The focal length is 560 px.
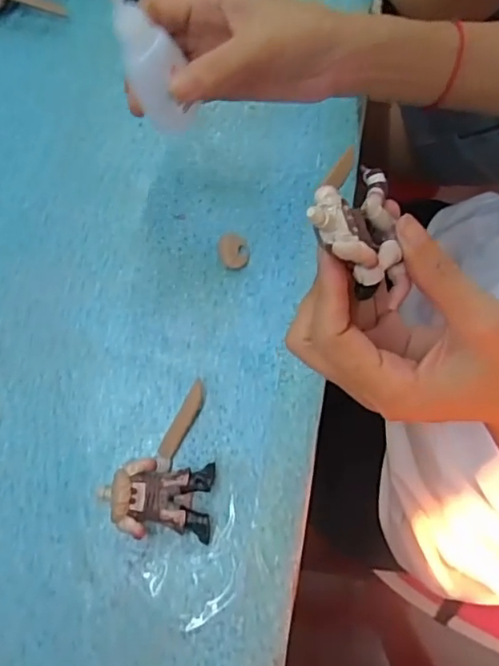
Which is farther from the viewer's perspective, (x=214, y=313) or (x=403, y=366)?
(x=214, y=313)

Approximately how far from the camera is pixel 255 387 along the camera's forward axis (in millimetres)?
333

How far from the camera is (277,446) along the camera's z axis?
325 mm

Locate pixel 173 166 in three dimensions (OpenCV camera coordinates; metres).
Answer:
(-0.052, -0.115, 0.370)

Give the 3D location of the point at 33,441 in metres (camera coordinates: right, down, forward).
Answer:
(-0.121, 0.059, 0.322)

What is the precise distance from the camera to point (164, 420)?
323 millimetres

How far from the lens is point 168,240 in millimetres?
355

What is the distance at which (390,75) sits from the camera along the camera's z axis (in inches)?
12.07

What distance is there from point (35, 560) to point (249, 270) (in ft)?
0.644

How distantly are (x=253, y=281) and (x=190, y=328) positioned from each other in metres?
0.050

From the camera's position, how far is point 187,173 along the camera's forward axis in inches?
14.59

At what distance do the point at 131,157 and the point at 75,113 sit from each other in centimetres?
5.8

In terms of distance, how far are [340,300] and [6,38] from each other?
0.343m

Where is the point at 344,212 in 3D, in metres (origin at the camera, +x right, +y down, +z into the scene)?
(0.037, -0.047, 0.214)

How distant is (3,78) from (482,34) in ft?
1.075

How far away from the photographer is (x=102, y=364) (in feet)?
1.090

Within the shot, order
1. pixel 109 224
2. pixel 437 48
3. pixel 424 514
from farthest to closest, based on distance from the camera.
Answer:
pixel 424 514
pixel 109 224
pixel 437 48

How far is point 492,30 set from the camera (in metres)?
0.319

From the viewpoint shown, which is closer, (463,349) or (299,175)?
(463,349)

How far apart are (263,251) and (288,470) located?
0.432 ft

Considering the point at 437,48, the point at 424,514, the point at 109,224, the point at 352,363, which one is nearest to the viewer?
the point at 352,363

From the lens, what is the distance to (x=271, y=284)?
0.351 metres
